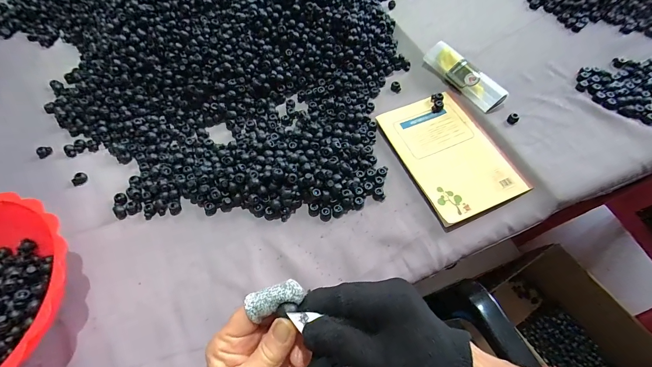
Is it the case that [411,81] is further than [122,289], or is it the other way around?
[411,81]

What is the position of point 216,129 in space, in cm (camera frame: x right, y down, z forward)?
(-18.1, -9.1, 51.5)

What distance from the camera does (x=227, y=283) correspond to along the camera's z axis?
386 millimetres

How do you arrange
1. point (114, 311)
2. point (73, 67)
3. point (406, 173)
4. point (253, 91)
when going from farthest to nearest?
point (73, 67) → point (253, 91) → point (406, 173) → point (114, 311)

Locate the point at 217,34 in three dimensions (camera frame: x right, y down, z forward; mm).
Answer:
(-187, -256, 532)

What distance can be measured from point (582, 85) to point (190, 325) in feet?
2.308

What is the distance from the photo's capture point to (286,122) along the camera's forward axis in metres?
0.513

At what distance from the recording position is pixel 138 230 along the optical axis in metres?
0.428

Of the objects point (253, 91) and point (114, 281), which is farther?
point (253, 91)

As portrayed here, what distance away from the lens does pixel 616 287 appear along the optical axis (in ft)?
3.497

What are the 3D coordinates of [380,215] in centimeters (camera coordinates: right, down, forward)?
(7.7, 4.5, 43.5)

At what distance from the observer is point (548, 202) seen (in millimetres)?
431

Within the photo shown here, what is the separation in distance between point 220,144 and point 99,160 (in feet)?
0.632

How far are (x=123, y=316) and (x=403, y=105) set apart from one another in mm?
508

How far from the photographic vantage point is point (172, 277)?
1.282 ft

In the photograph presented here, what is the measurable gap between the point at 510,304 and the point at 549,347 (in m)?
0.126

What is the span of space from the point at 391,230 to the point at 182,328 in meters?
0.285

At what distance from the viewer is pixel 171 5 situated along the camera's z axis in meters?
0.540

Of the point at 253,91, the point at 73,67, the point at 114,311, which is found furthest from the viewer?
the point at 73,67

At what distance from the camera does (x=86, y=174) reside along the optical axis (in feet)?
1.550

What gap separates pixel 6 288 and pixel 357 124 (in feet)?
1.593

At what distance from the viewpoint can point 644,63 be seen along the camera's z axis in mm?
549

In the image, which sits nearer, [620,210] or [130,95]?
[130,95]
